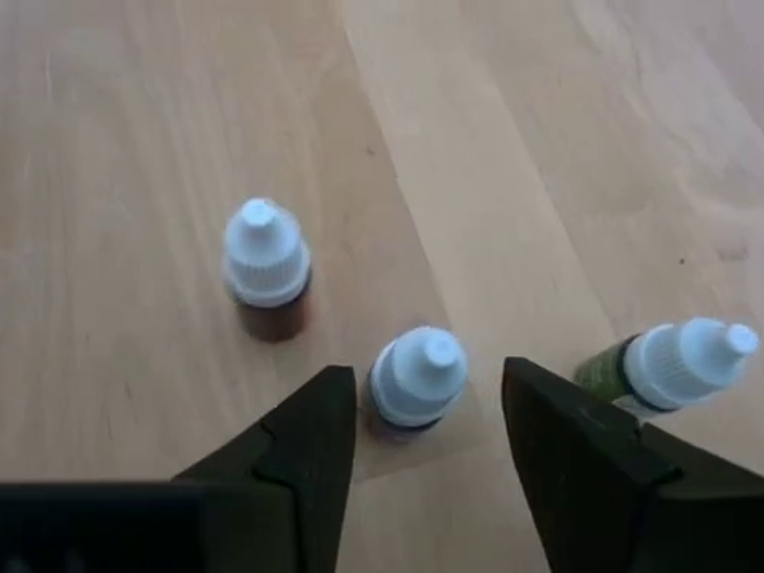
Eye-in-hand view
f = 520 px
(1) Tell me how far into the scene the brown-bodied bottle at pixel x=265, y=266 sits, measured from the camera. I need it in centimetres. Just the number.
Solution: 9.7
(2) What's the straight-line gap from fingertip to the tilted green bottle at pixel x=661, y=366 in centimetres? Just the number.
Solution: 4.7
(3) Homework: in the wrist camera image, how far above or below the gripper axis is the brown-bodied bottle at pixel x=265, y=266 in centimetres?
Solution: 2.6 up
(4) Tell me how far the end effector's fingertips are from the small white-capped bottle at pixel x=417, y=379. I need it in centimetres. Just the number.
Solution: 1.1
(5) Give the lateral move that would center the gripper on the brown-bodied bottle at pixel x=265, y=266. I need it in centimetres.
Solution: 3.2 to the left
